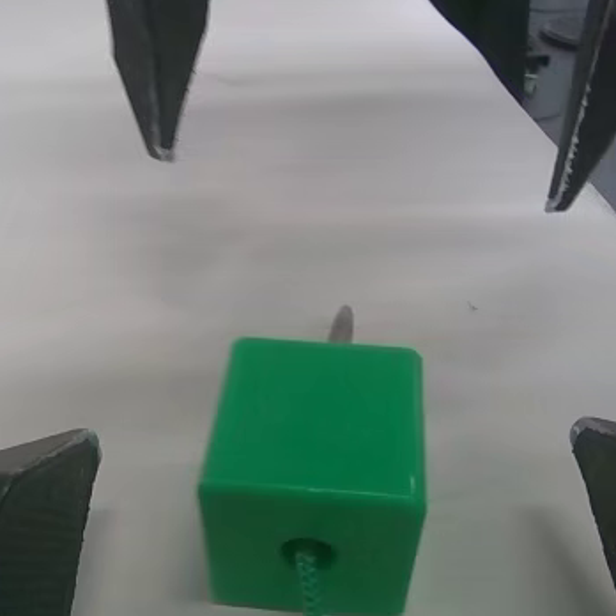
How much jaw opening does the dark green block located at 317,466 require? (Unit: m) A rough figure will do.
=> 0.03 m
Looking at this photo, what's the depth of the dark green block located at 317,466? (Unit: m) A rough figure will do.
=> 0.09 m
